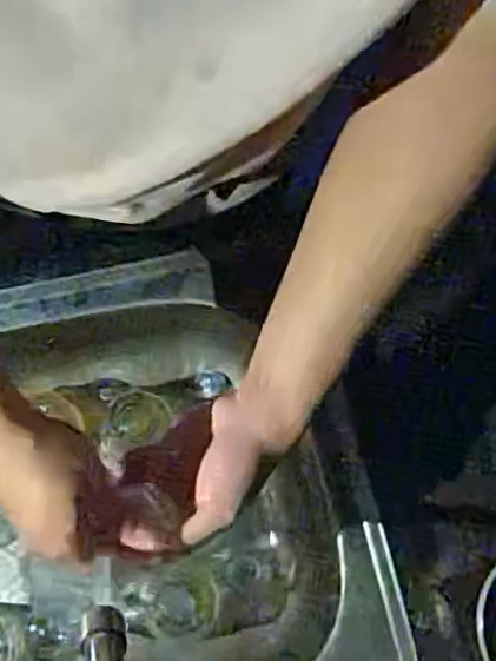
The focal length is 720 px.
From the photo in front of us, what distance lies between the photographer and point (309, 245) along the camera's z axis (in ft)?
1.554

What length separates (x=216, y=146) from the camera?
0.365 metres

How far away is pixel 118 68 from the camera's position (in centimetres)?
32.5

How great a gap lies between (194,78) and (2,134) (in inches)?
4.13

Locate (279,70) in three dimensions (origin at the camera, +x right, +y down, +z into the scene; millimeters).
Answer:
(12, -112, 320)

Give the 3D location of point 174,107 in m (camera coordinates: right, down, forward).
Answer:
(-0.036, -0.105, 0.345)

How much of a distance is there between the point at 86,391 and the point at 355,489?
30.6cm

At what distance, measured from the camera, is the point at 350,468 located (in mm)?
657

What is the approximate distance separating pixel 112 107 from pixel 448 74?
6.96 inches

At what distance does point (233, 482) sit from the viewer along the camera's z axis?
49.1 centimetres

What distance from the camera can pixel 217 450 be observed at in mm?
501

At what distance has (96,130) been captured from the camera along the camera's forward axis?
1.166ft

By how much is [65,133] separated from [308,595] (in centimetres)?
48.8

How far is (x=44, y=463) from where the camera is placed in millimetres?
420

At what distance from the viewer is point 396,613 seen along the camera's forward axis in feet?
2.022

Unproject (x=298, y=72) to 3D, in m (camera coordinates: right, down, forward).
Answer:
(0.020, -0.111, 0.320)

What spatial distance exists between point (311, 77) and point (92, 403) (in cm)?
52.3

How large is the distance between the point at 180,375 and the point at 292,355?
318 mm
